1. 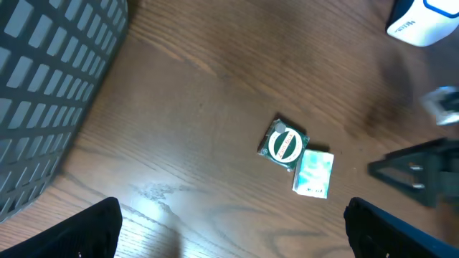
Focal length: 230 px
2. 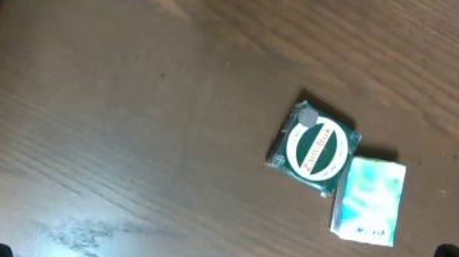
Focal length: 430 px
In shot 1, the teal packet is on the right.
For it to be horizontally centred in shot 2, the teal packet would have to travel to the left.
